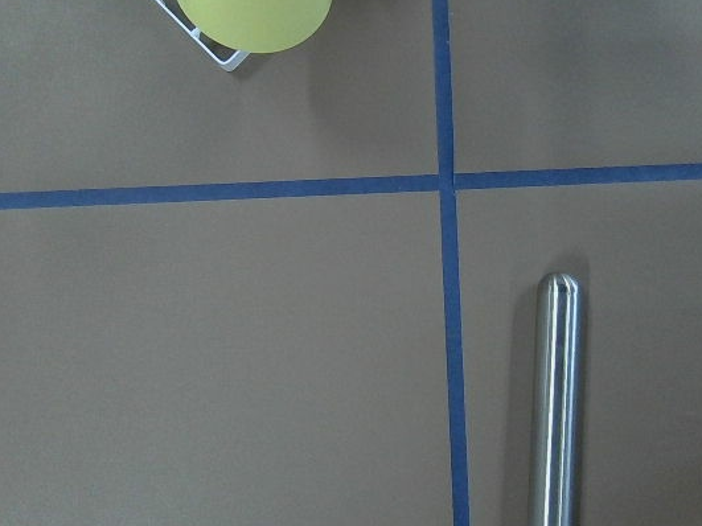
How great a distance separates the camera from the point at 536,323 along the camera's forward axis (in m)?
0.365

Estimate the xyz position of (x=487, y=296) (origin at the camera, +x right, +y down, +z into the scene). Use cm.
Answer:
(8.3, 2.0, 37.2)

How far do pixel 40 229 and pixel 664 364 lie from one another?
1.271ft

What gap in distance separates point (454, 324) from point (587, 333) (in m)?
0.081

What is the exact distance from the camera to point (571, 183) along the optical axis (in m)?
0.371

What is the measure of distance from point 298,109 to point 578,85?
0.170 metres

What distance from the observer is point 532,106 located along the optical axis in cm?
37.1

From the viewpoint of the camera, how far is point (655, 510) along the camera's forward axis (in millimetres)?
371

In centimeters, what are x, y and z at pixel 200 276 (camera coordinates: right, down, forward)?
(-9.1, 0.8, 37.4)

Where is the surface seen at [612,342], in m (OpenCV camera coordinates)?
(0.159, 0.049, 0.371)

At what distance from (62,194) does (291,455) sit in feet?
0.690

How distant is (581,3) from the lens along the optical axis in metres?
0.370

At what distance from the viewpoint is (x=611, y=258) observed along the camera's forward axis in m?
0.371

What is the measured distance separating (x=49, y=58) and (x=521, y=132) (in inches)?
11.37

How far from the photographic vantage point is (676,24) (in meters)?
0.369

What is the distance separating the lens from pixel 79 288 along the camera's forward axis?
375mm

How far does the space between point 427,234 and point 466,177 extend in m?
0.041

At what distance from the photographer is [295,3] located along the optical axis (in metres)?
0.264
